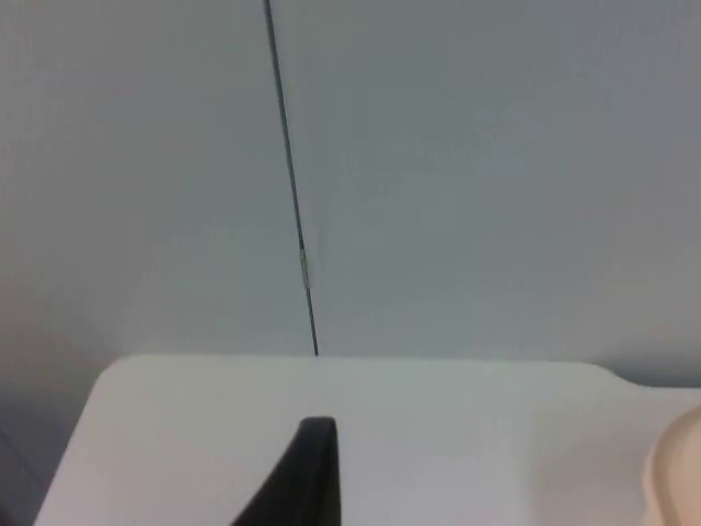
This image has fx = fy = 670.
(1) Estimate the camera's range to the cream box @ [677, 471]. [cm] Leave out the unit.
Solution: 41.2
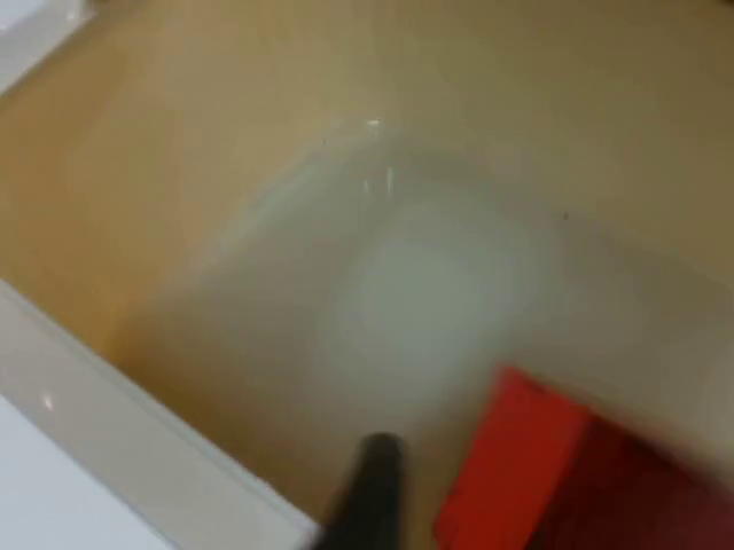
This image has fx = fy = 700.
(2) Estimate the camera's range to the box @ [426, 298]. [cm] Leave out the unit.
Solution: 32.3
